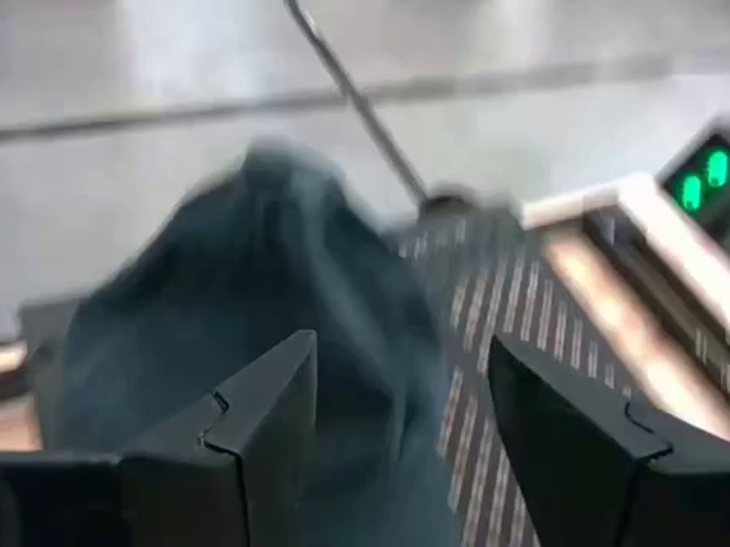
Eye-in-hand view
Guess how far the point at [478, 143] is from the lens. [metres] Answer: Somewhere near 2.116 m.
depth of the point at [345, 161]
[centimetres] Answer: It's 183.6 cm away.
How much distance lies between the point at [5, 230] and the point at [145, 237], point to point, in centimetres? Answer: approx 36.9 cm
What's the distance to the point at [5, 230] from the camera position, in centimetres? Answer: 135.4 cm from the camera.
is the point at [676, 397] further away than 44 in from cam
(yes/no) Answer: no
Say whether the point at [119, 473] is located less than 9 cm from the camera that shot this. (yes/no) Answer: yes
